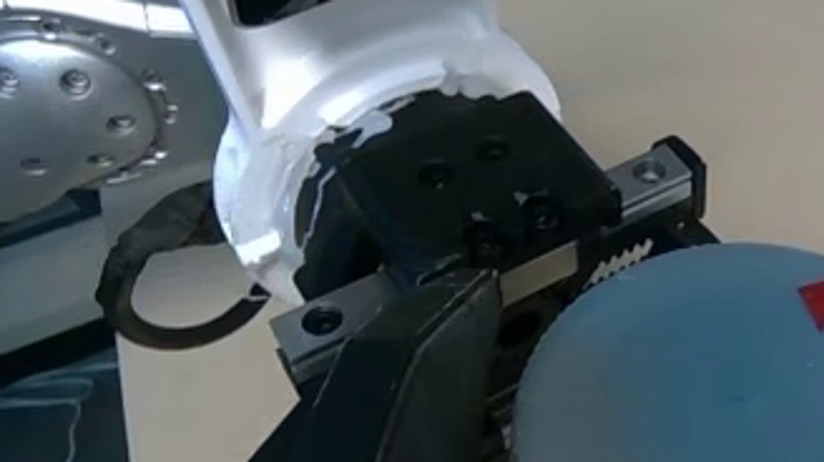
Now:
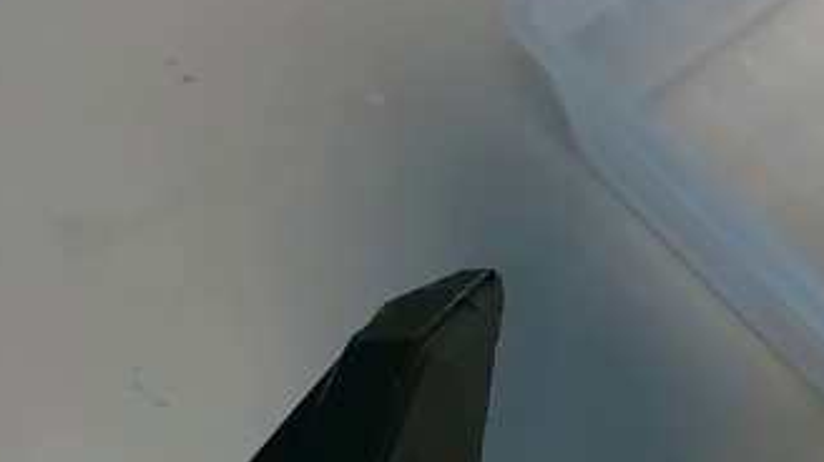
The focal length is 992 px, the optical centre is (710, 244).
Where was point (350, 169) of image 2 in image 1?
out of view
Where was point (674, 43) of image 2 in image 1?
out of view
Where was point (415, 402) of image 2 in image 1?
on the gripper
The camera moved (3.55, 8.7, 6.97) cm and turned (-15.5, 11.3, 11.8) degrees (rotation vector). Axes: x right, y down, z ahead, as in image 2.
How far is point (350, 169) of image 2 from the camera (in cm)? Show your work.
In image 1: out of view, so can't triangulate
Estimated depth: about 21.9 cm
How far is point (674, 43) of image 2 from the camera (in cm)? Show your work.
In image 1: out of view, so can't triangulate
Estimated depth: about 22.6 cm
